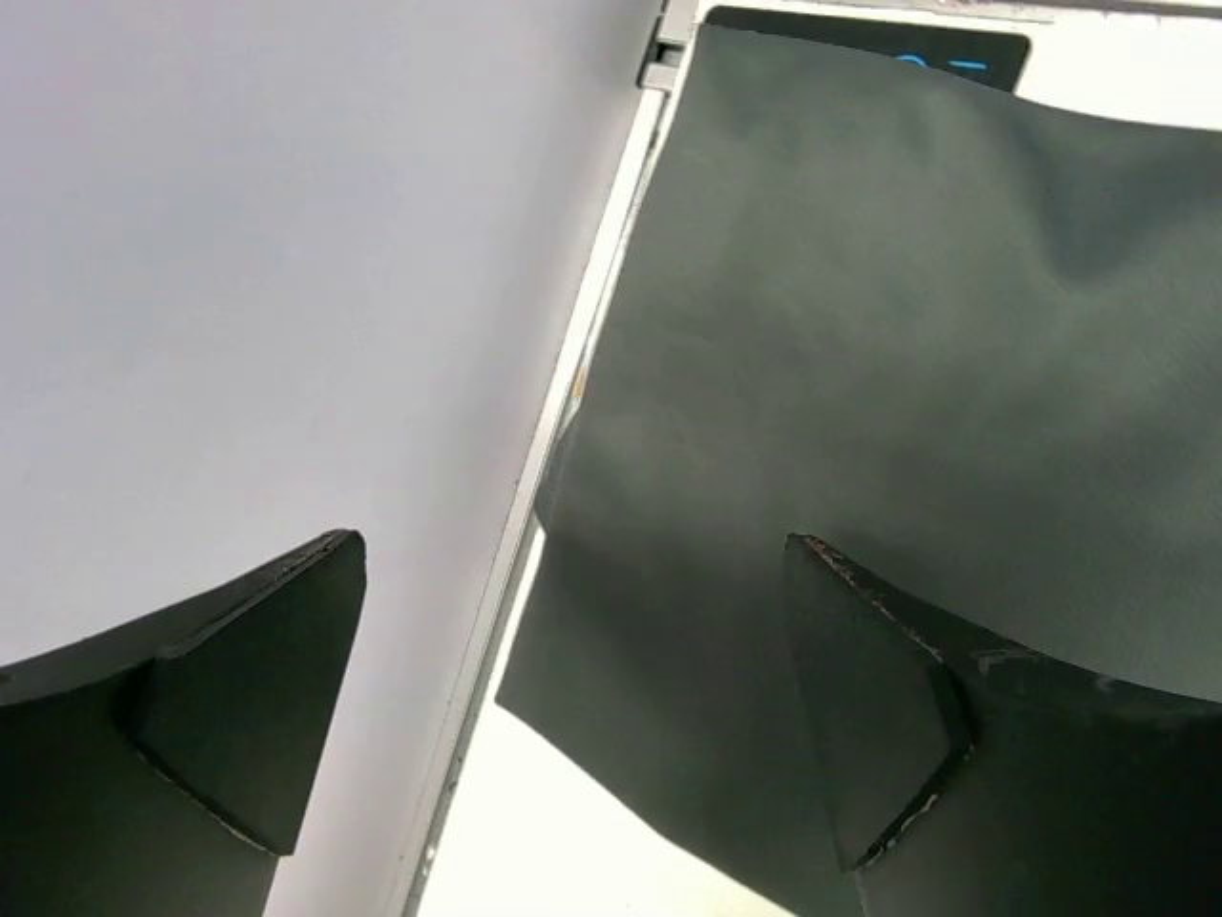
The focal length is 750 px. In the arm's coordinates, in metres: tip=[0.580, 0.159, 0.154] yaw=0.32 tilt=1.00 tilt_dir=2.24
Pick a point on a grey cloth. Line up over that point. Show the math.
Grey cloth: at (913, 333)
Where the gripper would land: (699, 531)
Offset right in the image ≈ 0.057 m
Offset up in the image ≈ 0.049 m
Image right, in the arm's axes = (cos(yaw), sin(yaw)) = (cos(0.32), sin(0.32)) = (0.949, 0.315)
Image up, in the arm's axes = (-sin(yaw), cos(yaw)) = (-0.315, 0.949)
Move = offset right · image right + offset up · image up = 0.057 · (0.949, 0.315) + 0.049 · (-0.315, 0.949) = (0.039, 0.064) m
New position = tip + move = (0.580, 0.159) + (0.039, 0.064) = (0.619, 0.223) m
Distance to move = √(0.039² + 0.064²) = 0.075 m
Lined up already (within 0.02 m)? 0.075 ≥ 0.02, so no
